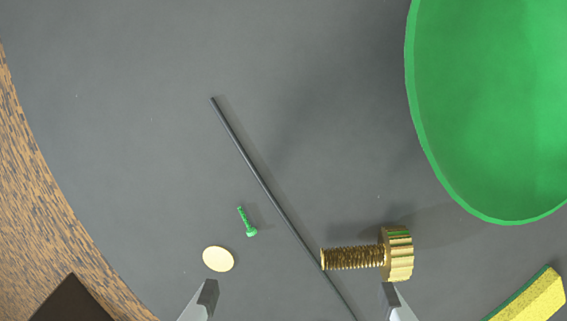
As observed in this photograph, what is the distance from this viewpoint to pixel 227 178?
0.599 feet

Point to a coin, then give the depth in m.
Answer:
[218, 258], 0.202 m

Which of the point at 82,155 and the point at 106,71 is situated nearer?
the point at 106,71

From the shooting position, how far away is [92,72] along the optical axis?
0.17 metres

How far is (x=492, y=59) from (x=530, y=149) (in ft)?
0.24

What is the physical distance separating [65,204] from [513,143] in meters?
1.41

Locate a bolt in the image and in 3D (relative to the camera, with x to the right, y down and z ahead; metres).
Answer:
(383, 254), at (0.064, 0.061, 0.166)

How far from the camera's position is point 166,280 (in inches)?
8.60

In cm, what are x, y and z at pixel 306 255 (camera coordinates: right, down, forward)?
(1.6, 6.9, 19.8)

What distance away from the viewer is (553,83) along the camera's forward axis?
0.13m

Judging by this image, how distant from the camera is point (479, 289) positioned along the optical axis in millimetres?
203

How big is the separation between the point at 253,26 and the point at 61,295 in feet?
5.09

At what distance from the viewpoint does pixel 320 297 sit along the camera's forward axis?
0.21 metres

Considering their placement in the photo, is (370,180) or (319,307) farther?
(319,307)

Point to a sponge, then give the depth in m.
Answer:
(521, 312), 0.182 m

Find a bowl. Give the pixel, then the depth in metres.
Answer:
(510, 86), 0.143 metres

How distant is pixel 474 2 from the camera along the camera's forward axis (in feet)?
0.42

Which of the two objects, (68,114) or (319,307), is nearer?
(68,114)

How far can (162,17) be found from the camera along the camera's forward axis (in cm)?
15.2

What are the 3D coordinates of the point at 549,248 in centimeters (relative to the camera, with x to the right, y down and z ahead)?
(27.0, 9.1, 18.6)

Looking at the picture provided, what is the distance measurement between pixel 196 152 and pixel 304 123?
0.07 metres
